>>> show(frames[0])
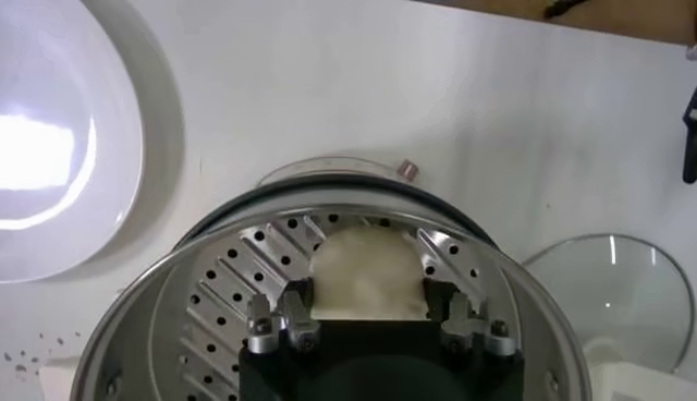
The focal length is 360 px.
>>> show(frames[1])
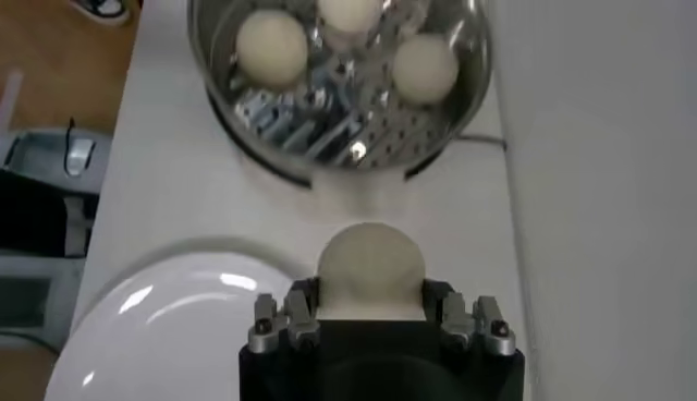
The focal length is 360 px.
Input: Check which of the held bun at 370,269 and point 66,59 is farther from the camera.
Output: Point 66,59
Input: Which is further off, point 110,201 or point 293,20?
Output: Point 110,201
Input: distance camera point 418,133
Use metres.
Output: 0.407 m
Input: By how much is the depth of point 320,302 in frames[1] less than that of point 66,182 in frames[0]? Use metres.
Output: 0.144 m
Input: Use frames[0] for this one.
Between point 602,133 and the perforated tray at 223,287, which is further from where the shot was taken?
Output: Point 602,133
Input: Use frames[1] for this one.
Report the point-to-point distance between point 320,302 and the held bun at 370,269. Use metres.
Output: 0.039 m
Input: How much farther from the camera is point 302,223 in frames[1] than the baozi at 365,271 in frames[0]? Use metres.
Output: 0.277 m
